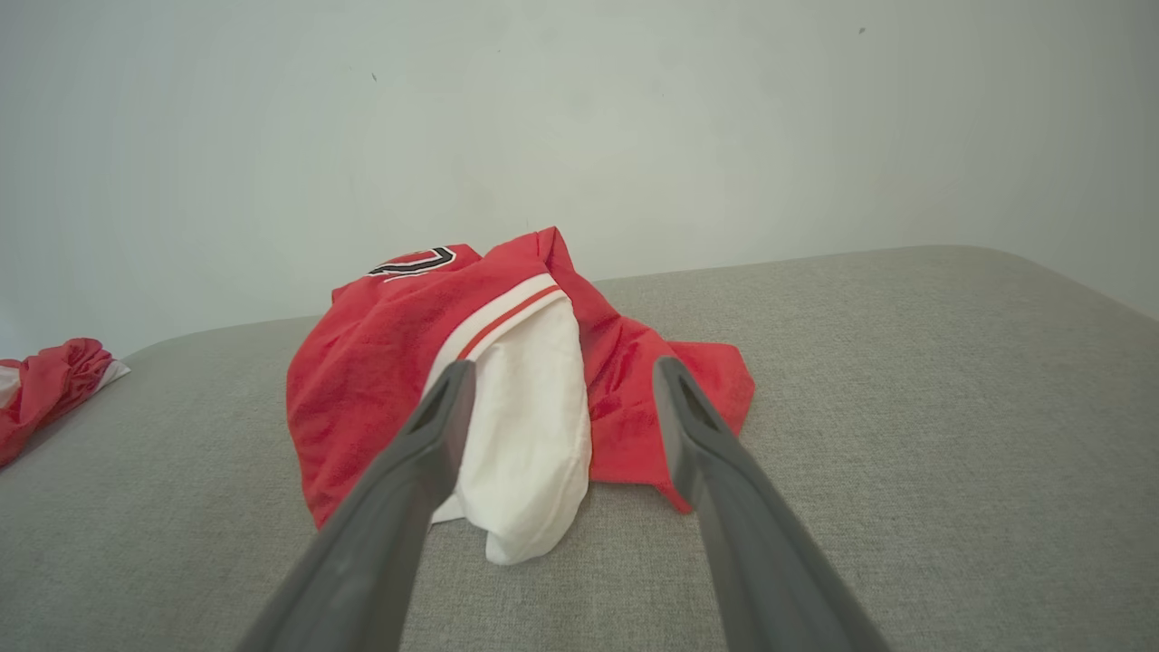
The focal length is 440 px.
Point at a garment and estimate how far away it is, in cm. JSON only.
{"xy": [501, 309], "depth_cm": 21.7}
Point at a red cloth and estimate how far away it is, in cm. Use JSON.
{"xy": [368, 359], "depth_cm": 20.4}
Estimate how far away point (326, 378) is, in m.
0.20
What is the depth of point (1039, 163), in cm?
51.3
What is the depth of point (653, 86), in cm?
52.3
